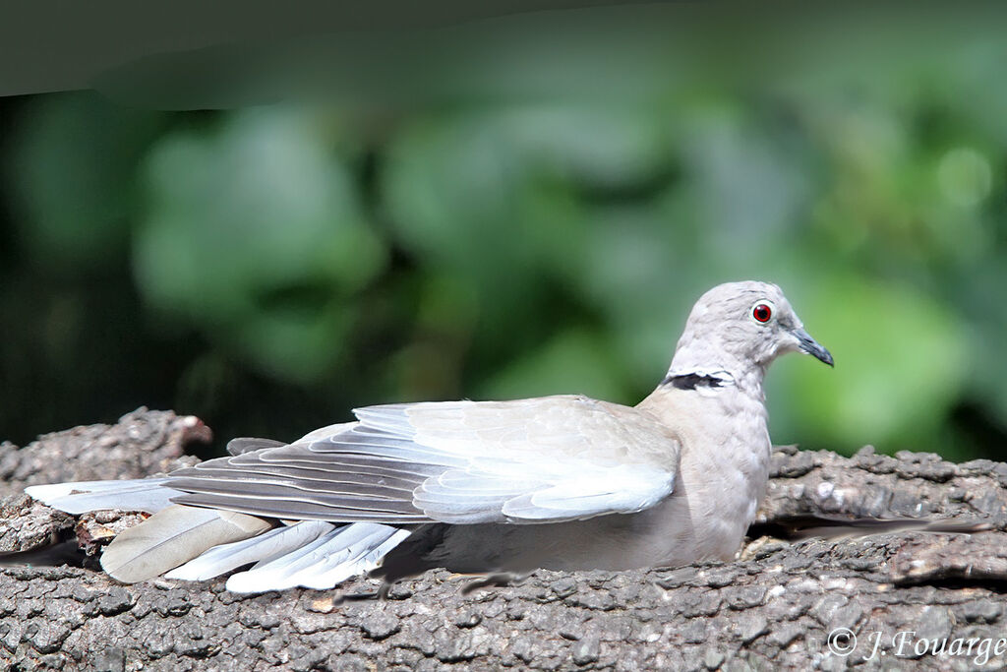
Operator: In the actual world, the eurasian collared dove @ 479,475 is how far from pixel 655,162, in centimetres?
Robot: About 21.2 cm.
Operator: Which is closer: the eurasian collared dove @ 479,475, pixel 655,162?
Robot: It looks like the eurasian collared dove @ 479,475 is nearer.
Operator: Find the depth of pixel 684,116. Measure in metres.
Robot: Close to 0.693 m.
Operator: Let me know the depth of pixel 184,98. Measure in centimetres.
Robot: Somewhere near 71.2 cm.
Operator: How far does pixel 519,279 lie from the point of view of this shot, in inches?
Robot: Depth: 27.9 in.
